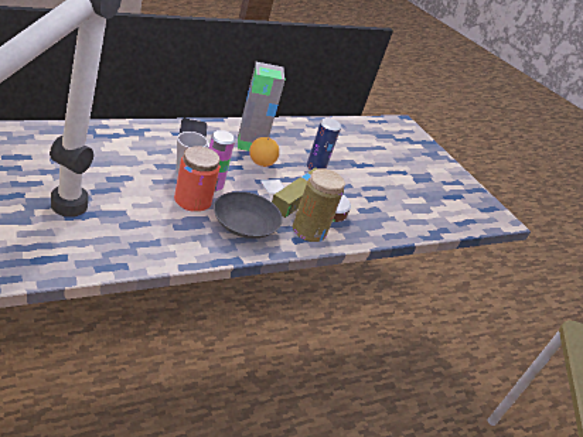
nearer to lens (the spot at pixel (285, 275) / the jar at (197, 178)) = The jar at (197, 178).
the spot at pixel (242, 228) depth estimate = 1.32 metres.
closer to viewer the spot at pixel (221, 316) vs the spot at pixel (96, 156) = The spot at pixel (96, 156).
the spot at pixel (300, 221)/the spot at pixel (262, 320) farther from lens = The spot at pixel (262, 320).
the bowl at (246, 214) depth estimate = 1.36 metres.
